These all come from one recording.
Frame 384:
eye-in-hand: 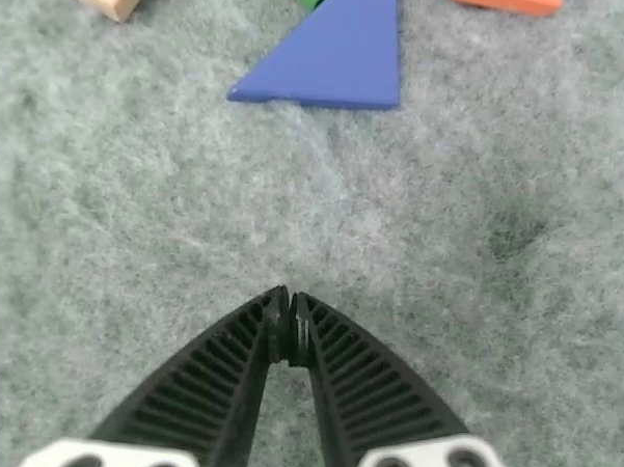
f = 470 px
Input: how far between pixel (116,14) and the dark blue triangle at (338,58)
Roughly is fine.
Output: The distance separating pixel (116,14) and the dark blue triangle at (338,58) is roughly 6 cm.
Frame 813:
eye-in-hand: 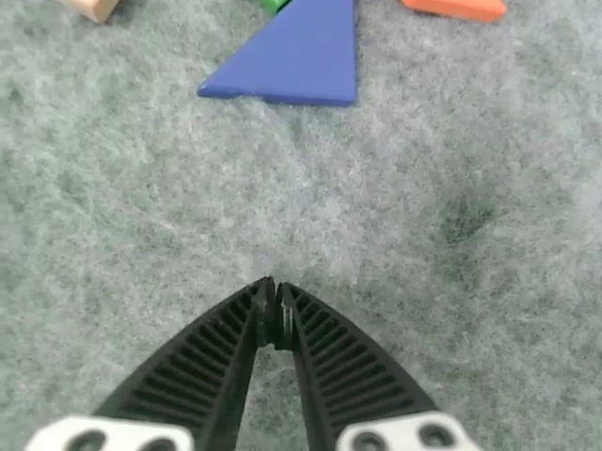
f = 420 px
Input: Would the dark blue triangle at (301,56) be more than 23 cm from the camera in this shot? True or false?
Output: false
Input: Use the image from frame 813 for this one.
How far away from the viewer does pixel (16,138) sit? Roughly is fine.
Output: Pixel (16,138) sits 12 cm from the camera.
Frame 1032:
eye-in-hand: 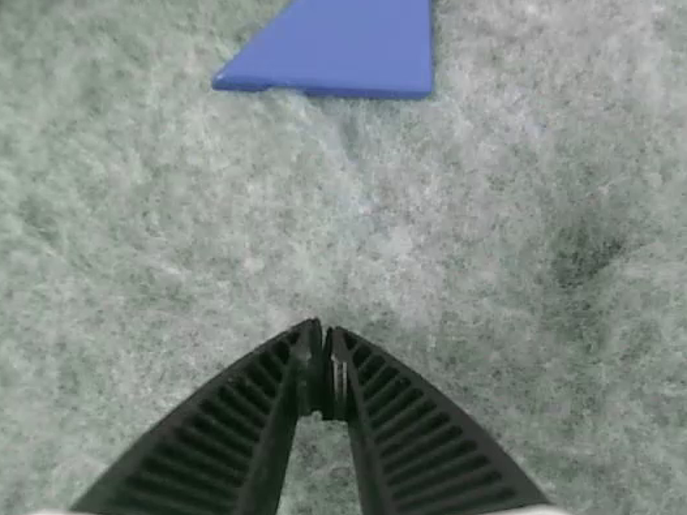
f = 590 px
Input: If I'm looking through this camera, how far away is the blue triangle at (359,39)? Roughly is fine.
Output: Seen from the camera, the blue triangle at (359,39) lies at a depth of 13 cm.
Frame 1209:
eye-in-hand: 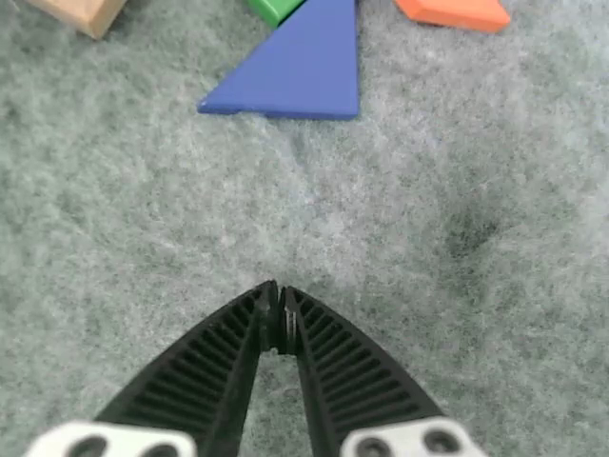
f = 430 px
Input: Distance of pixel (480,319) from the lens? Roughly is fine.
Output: Seen from the camera, pixel (480,319) lies at a depth of 15 cm.
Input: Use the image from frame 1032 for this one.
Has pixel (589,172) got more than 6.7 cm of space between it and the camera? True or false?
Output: true
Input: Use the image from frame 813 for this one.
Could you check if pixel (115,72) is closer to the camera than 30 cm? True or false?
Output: true
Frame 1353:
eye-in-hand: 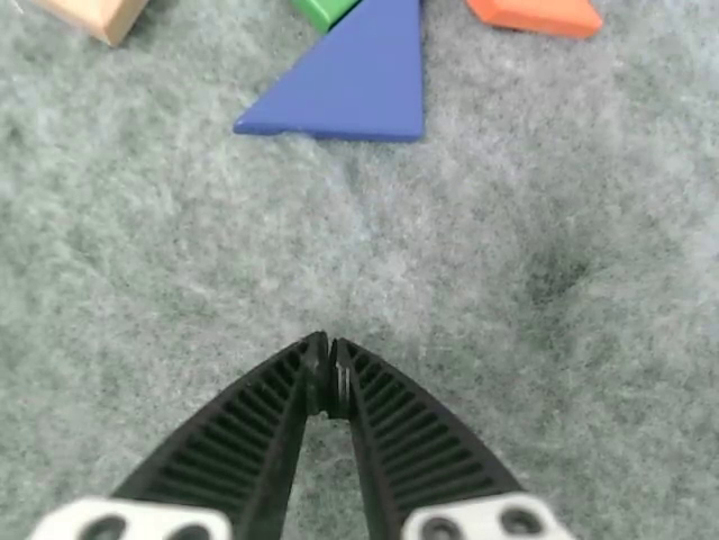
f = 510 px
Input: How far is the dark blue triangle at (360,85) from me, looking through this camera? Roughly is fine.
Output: The camera depth at the dark blue triangle at (360,85) is 13 cm.
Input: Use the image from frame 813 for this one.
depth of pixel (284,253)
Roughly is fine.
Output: Looking through the camera, pixel (284,253) is about 14 cm away.
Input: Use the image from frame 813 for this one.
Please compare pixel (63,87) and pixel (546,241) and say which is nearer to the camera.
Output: Comparing how far pixel (63,87) and pixel (546,241) are from the camera, the nearer is pixel (63,87).
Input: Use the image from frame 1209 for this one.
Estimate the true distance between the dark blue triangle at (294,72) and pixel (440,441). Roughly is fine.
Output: The 3D distance between the dark blue triangle at (294,72) and pixel (440,441) comes to 10 cm.
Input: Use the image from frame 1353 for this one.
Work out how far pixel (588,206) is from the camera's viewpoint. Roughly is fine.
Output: Relative to the camera, pixel (588,206) sits at a depth of 15 cm.
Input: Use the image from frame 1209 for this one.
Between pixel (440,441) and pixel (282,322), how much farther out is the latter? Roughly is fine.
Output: The depth offset of pixel (282,322) relative to pixel (440,441) is 5 cm.
